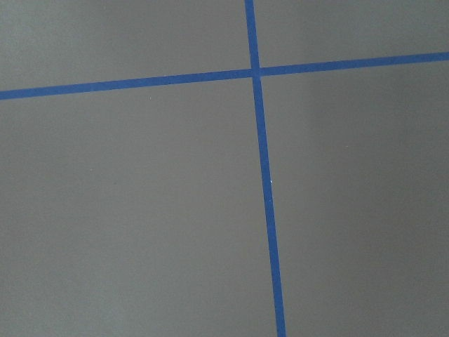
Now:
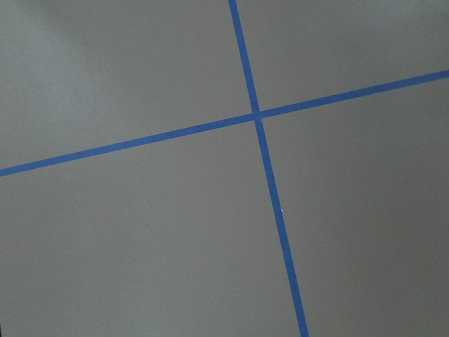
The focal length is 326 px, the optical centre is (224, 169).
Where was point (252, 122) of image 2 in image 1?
[250, 79]
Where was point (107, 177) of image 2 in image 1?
[75, 121]
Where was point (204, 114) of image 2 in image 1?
[196, 63]
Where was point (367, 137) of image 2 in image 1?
[369, 112]
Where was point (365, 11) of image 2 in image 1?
out of view
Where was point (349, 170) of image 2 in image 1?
[345, 144]
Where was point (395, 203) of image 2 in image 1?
[386, 183]
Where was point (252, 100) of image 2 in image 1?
[252, 53]
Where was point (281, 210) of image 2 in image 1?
[270, 179]
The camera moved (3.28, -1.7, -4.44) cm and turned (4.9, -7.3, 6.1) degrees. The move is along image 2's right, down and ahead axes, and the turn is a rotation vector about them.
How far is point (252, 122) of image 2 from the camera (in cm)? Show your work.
Match in image 1: (250, 79)
Lens distortion: small
Without the rotation = (250, 79) rotated by (-4.9, 7.3, -6.1) degrees = (283, 103)
Disparity in x = 283 − 252 = 31 px
Pixels from centre = 283 − 224 = 59 px
Depth = (focal length × move right − pixels from centre × move ahead) ÷ disparity = (326 × 3.28 − 59 × (-4.44)) ÷ 31 = (1069.28 − (-261.96)) ÷ 31 = 1331.24 ÷ 31 = 42.9 cm
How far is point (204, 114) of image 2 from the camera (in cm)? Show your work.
Match in image 1: (196, 63)
Lens distortion: small
Without the rotation = (196, 63) rotated by (-4.9, 7.3, -6.1) degrees = (228, 95)
Disparity in x = 228 − 204 = 24 px
Pixels from centre = 228 − 224 = 4 px
Depth = (focal length × move right − pixels from centre × move ahead) ÷ disparity = (326 × 3.28 − 4 × (-4.44)) ÷ 24 = (1069.28 − (-17.76)) ÷ 24 = 1087.04 ÷ 24 = 45.3 cm
